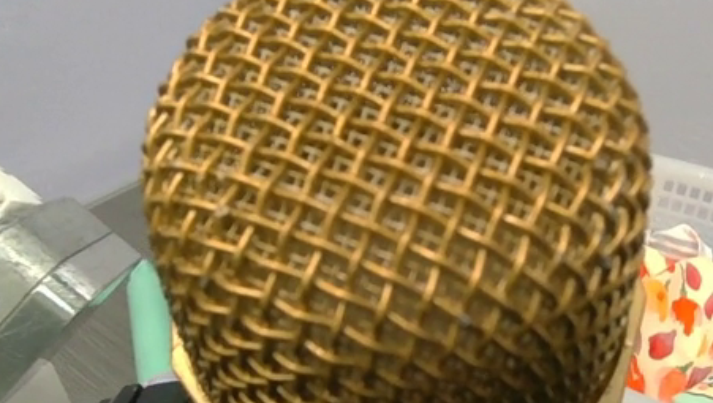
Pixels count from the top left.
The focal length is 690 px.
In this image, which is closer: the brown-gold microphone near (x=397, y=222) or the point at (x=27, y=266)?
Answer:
brown-gold microphone near (x=397, y=222)
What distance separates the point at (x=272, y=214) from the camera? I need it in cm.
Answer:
6.2
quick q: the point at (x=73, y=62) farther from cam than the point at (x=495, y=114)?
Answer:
yes
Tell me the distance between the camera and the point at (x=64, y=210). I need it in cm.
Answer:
16.0
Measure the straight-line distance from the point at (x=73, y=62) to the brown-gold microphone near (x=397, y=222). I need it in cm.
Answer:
77.5
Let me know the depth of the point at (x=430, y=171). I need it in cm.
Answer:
6.1
